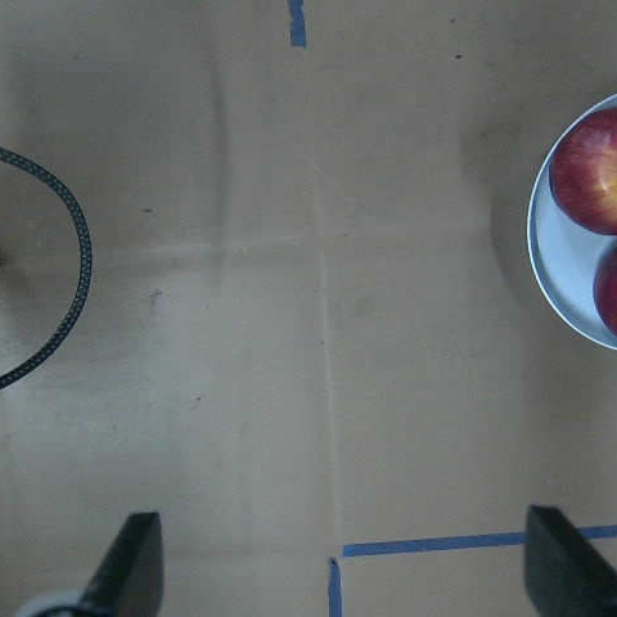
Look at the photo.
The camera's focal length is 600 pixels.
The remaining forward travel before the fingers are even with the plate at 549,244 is 10.5 in.
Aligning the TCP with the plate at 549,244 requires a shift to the right.
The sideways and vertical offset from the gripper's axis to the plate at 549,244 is 6.5 in to the right and 2.9 in up.
